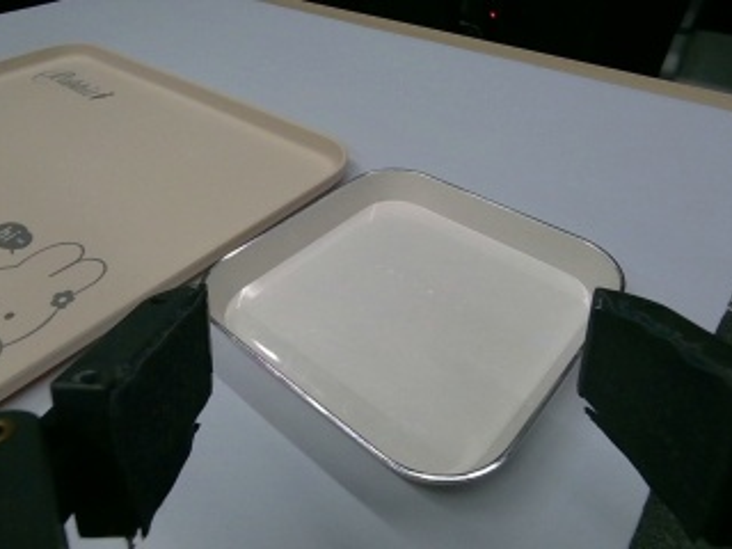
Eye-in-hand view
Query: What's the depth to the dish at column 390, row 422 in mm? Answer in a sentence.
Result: Seen from the camera, the dish at column 390, row 422 lies at a depth of 193 mm.
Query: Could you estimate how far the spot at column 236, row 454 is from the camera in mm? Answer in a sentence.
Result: Looking through the camera, the spot at column 236, row 454 is about 186 mm away.
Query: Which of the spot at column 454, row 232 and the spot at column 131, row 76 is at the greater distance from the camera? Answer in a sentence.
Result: From the camera's viewpoint, the farther of the spot at column 454, row 232 and the spot at column 131, row 76 is the spot at column 131, row 76.
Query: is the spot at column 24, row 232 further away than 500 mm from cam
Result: No
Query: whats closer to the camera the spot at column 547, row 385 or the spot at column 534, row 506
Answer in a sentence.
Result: Of the spot at column 547, row 385 and the spot at column 534, row 506, nearest the camera position is the spot at column 534, row 506.
